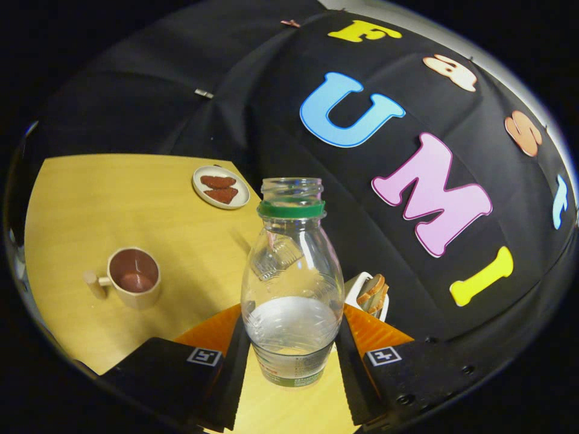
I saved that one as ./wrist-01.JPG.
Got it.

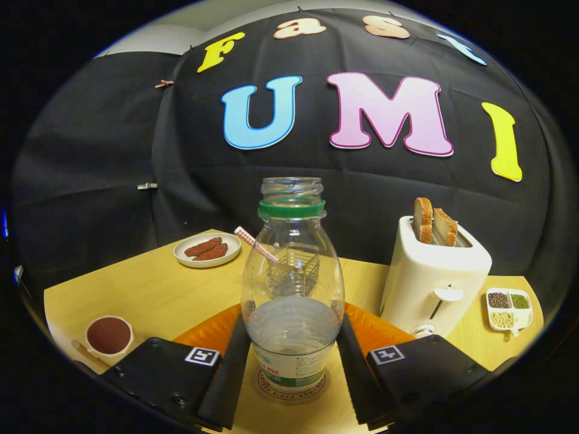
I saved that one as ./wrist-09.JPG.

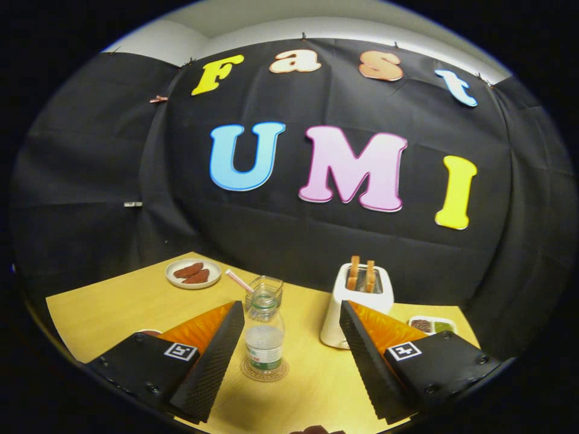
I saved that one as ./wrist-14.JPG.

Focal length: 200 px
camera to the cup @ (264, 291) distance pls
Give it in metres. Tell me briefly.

Estimated at 0.456 m.

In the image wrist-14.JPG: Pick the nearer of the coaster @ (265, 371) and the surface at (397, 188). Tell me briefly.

It's the coaster @ (265, 371).

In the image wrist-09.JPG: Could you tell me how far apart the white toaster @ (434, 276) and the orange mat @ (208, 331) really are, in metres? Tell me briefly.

Best guess: 0.207 m.

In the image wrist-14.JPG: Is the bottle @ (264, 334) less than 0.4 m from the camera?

yes

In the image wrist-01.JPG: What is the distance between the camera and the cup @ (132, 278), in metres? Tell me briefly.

0.258 m from the camera.

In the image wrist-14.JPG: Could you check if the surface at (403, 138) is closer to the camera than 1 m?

yes

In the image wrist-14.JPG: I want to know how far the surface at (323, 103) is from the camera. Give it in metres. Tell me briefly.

0.620 m or so.

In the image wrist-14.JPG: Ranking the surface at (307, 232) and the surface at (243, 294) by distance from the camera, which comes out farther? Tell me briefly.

The surface at (307, 232) is deeper.

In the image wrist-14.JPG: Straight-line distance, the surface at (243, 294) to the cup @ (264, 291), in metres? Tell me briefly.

Close to 0.141 m.

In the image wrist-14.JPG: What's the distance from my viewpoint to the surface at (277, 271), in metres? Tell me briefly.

I'd estimate 0.731 m.

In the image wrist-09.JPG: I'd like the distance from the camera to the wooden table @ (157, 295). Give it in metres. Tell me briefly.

Approximately 0.324 m.

